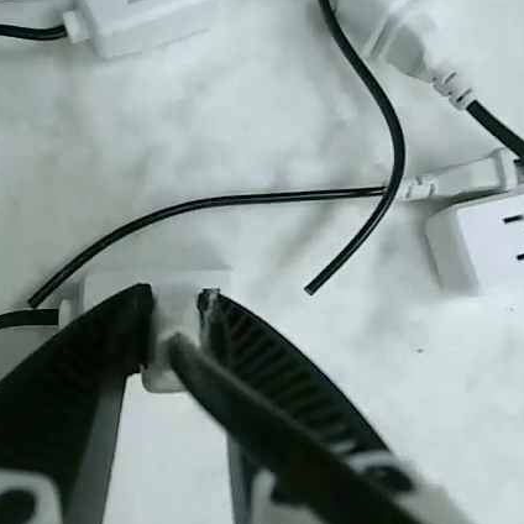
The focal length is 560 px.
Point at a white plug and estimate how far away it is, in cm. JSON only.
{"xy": [514, 237], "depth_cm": 17.2}
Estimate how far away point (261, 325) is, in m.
0.119
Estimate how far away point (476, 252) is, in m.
0.171
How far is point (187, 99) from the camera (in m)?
0.212
